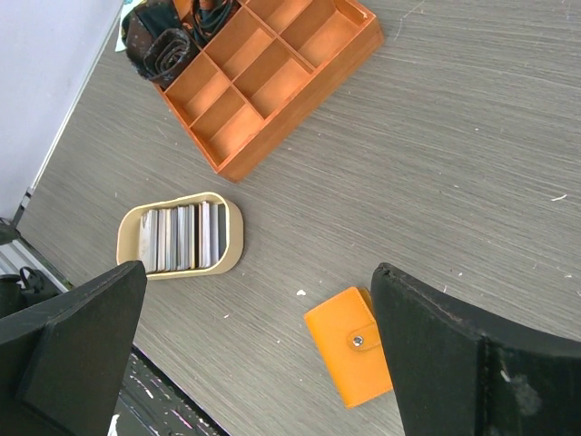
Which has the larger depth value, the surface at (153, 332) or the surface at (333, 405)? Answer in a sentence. Of the surface at (153, 332) and the surface at (333, 405), the one sitting further away is the surface at (153, 332).
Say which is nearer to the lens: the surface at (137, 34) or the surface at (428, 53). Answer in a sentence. Comparing the surface at (137, 34) with the surface at (428, 53), the nearer to the camera is the surface at (428, 53).
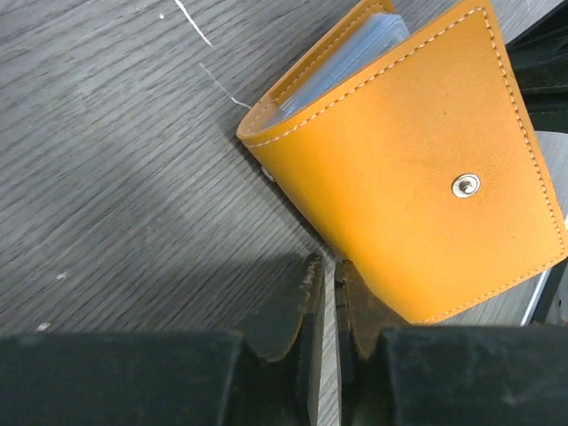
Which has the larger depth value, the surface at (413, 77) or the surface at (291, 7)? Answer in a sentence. Of the surface at (413, 77) and the surface at (291, 7), the one sitting further away is the surface at (291, 7).
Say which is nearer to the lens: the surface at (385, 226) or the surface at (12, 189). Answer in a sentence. Comparing the surface at (385, 226) with the surface at (12, 189), the nearer to the camera is the surface at (12, 189).
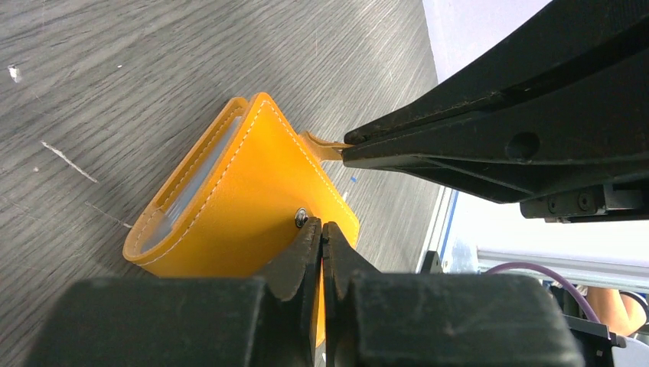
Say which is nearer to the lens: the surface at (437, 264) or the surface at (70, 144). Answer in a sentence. Comparing the surface at (437, 264) with the surface at (70, 144), the nearer to the camera is the surface at (70, 144).
